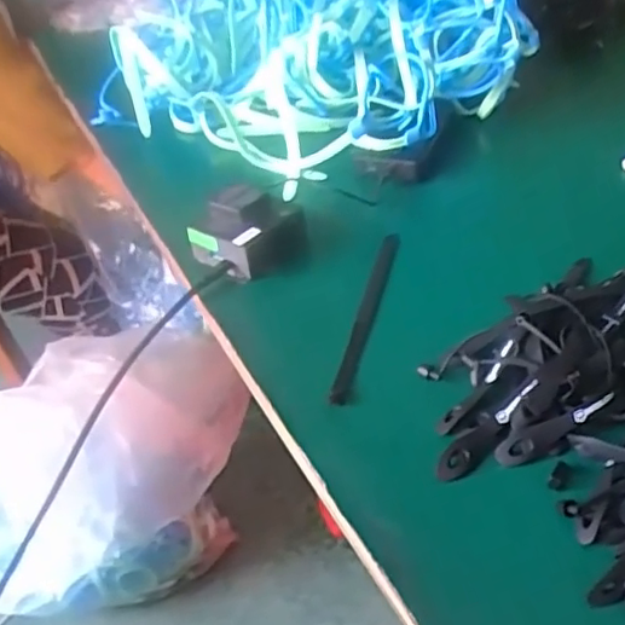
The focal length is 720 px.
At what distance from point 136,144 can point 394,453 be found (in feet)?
1.966

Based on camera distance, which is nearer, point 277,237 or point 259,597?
point 277,237

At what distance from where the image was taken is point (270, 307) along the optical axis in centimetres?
58.1

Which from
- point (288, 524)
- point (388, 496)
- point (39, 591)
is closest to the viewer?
point (388, 496)

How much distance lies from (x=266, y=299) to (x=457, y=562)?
0.903ft

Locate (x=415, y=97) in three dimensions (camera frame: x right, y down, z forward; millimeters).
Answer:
(115, -238, 796)

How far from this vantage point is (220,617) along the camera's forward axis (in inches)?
45.69

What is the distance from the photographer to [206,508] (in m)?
1.264

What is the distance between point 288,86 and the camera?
78.8 centimetres

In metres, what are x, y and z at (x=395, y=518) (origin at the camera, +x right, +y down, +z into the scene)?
(0.049, 0.119, 0.414)

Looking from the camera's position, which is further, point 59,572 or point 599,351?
point 59,572

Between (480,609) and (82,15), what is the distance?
125.8 centimetres

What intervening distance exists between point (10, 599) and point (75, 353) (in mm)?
376

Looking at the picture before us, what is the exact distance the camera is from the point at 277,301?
585 millimetres

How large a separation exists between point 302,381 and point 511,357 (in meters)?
0.144

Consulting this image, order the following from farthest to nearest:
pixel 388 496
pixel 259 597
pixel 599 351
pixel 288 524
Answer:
pixel 288 524
pixel 259 597
pixel 599 351
pixel 388 496

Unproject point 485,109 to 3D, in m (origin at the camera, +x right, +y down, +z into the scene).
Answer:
(0.197, -0.231, 0.812)

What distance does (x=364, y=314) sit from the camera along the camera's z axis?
0.550 m

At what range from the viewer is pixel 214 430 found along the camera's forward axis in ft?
3.894

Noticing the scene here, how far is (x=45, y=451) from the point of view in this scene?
1.078 m

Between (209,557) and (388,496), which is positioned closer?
(388,496)

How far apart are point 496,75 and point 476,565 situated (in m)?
0.576

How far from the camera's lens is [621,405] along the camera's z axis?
0.438m
